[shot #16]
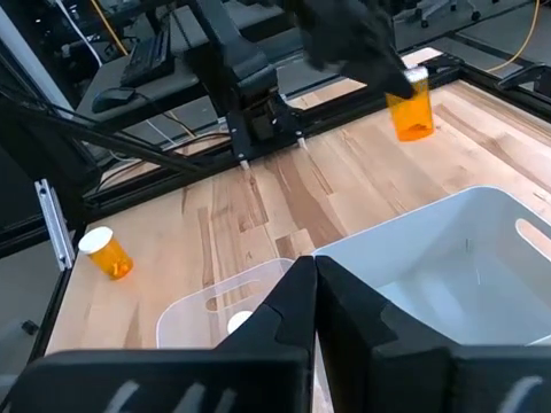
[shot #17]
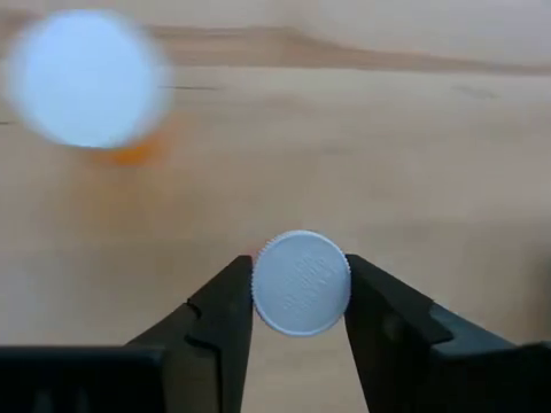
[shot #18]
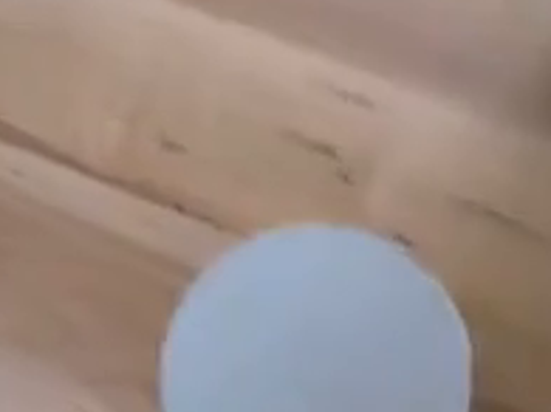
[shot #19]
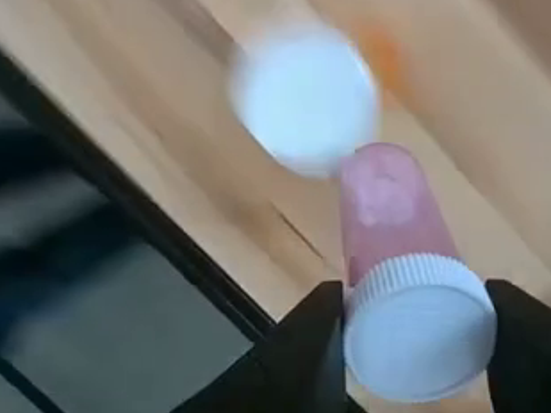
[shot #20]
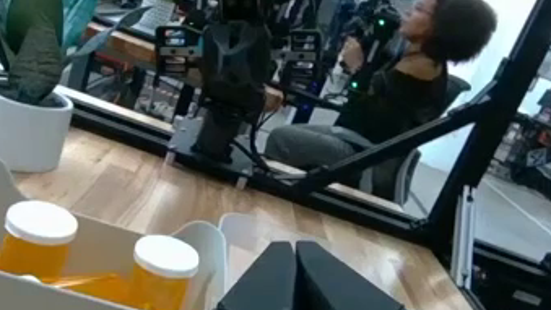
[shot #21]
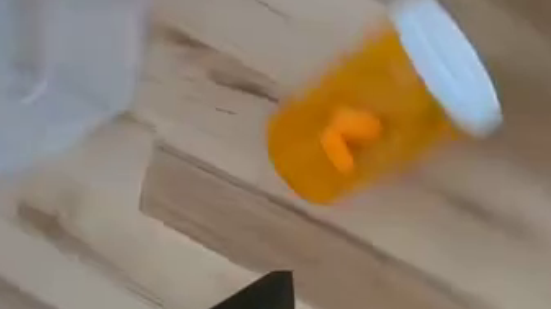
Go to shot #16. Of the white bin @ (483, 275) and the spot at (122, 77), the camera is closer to the white bin @ (483, 275).
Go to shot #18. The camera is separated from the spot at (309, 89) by 21.2 centimeters.
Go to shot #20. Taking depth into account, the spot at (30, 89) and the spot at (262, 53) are 28.1 centimeters apart.
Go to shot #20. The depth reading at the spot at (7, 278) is 26.6 centimeters.
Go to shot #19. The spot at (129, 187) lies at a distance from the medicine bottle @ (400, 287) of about 25.6 centimeters.
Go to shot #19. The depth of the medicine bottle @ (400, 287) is 8.6 centimeters.
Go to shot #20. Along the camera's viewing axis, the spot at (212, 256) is 38.1 centimeters out.
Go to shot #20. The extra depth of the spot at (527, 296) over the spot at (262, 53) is 16.8 centimeters.
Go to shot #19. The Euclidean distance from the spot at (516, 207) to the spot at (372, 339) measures 17.8 centimeters.
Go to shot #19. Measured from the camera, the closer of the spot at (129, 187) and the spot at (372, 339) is the spot at (372, 339).
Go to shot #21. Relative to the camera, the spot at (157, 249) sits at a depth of 26.8 centimeters.
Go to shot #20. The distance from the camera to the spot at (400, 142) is 77.3 centimeters.
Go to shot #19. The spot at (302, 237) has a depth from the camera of 29.2 centimeters.
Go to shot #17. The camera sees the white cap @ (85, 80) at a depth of 12.4 centimeters.
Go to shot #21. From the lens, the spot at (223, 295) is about 25.9 centimeters away.
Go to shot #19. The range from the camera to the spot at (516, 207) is 24.1 centimeters.
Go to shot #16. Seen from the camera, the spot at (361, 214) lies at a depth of 47.4 centimeters.
